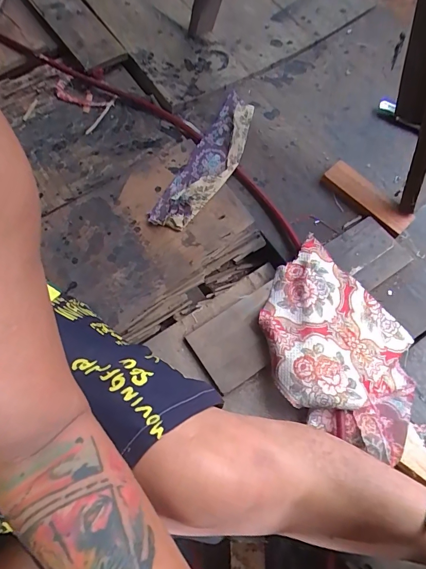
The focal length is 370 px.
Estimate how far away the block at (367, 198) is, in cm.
67.2
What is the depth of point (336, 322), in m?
0.540
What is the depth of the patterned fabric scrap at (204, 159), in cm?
68.6
